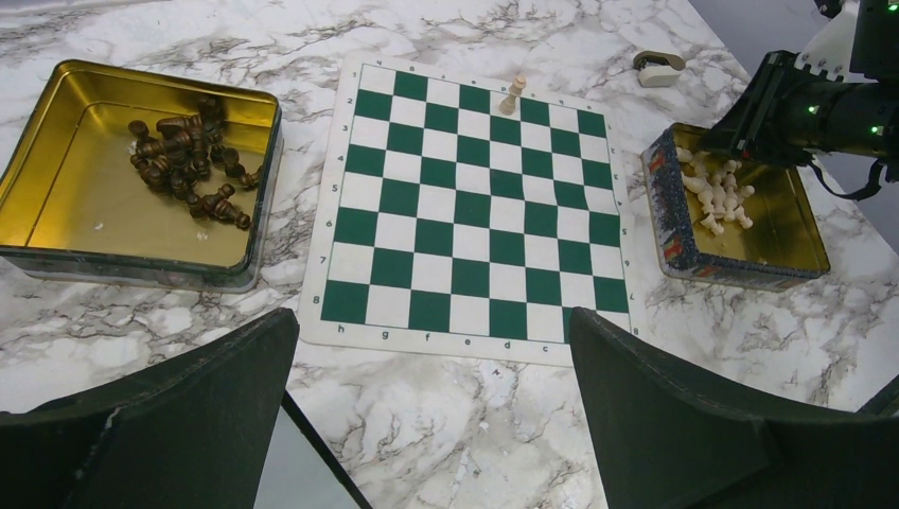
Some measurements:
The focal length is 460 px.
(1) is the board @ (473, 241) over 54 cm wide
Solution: No
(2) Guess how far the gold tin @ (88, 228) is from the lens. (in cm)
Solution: 36.6 cm
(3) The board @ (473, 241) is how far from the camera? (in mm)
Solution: 452 mm
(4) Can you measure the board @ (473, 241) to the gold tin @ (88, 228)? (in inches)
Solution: 12.8 in
